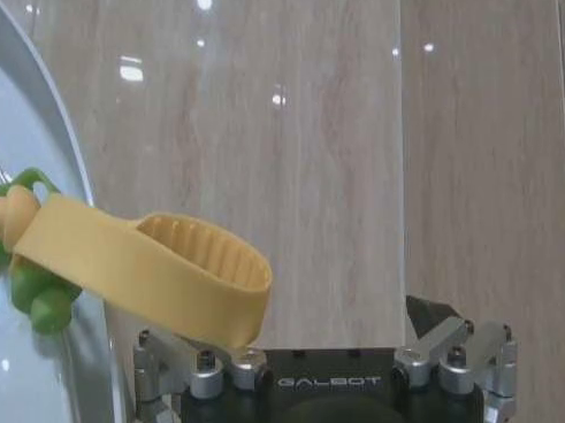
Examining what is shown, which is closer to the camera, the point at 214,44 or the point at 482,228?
the point at 482,228

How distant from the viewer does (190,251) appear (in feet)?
0.529

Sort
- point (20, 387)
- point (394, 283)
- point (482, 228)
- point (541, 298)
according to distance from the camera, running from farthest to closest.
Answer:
point (394, 283) → point (482, 228) → point (541, 298) → point (20, 387)

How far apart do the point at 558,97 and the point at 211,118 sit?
377mm

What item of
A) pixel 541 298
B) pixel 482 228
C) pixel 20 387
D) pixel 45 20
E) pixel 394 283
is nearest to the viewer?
pixel 20 387

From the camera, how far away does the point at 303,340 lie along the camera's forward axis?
19.55 inches

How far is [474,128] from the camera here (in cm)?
39.9

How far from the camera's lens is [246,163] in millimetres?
493

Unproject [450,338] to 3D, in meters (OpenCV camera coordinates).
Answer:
(0.064, 0.036, 0.139)

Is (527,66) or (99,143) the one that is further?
(99,143)

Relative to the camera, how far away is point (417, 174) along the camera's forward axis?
50.4cm

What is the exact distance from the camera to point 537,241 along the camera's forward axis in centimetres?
31.7

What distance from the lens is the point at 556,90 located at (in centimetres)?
30.4

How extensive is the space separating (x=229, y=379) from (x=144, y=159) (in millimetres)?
380

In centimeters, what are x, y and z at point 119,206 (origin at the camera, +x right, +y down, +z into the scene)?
(-19.5, -0.5, 45.6)

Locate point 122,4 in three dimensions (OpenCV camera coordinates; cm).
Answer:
(-19.8, -19.4, 46.7)

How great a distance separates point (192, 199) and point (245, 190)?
6.7cm

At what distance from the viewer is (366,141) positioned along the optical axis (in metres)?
0.532

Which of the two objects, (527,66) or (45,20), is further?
(45,20)

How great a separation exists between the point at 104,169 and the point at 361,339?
36.9cm

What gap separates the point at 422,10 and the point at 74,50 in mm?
452

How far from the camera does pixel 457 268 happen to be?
420 millimetres

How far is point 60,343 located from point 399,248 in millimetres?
463
